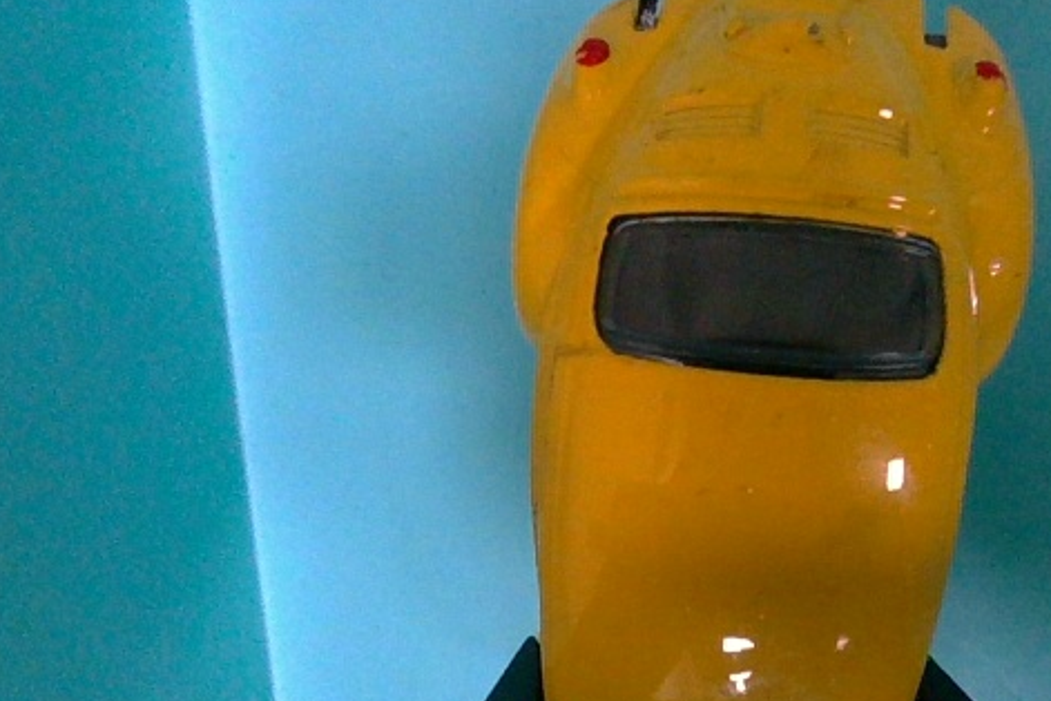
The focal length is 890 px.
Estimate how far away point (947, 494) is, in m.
0.070
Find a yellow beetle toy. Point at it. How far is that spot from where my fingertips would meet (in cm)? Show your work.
Where the fingertips would meet: pixel (697, 647), depth ≈ 10.2 cm
Yellow beetle toy: pixel (766, 391), depth ≈ 6.7 cm
Forward = object depth − fingertip depth = 6.7 − 10.2 = -3.5 cm
Right of the fingertips ≈ 0.2 cm
Down from the fingertips ≈ -2.6 cm
Distance = √(forward² + right² + down²) = √((-3.5)² + 0.2² + (-2.6)²) = 4.4 cm
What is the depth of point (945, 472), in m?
0.069
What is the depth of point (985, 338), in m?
0.077
